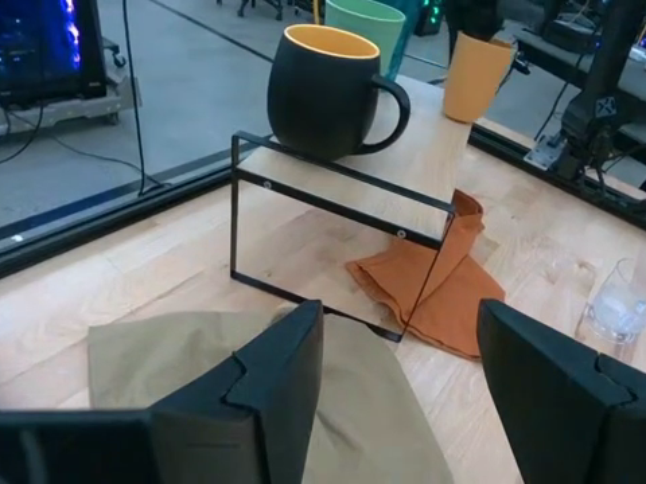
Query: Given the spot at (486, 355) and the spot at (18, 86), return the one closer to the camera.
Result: The spot at (486, 355) is in front.
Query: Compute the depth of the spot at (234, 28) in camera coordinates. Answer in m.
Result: It's about 3.94 m away.
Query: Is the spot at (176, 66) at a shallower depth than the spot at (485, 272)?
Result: no
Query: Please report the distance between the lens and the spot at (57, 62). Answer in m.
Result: Somewhere near 2.16 m.
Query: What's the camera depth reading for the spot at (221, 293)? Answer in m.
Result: 0.48 m.
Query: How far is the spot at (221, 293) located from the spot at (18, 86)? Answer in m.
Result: Straight line: 2.18 m.
